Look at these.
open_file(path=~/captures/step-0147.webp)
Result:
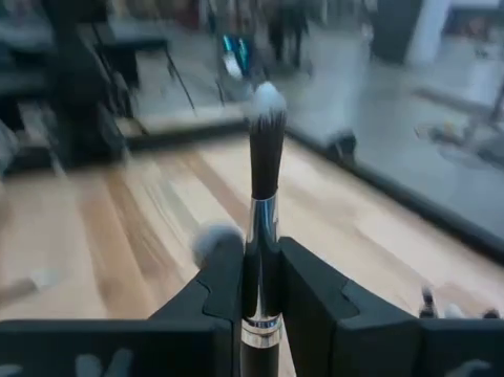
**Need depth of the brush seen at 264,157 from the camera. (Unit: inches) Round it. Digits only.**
3

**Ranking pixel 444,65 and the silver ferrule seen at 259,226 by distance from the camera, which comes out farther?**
pixel 444,65

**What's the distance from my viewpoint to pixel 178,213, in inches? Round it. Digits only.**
18

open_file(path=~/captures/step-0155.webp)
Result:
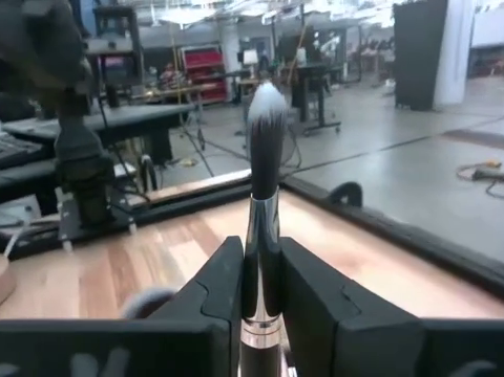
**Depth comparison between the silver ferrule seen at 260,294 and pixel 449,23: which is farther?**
pixel 449,23

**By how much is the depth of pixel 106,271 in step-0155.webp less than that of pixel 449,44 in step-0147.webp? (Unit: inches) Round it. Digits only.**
175

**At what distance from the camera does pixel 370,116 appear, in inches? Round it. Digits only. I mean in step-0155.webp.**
208

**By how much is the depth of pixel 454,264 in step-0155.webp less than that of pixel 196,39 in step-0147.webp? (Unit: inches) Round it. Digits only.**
178

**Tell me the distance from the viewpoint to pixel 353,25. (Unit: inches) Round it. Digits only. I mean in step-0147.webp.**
210

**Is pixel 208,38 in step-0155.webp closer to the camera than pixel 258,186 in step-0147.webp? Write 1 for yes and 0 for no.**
0

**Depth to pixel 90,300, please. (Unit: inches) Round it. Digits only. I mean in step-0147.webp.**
12

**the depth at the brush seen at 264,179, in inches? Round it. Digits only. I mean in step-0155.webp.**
3

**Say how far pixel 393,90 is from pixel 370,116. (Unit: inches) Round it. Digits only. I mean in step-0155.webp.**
21

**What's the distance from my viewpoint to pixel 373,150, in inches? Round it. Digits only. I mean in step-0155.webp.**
153

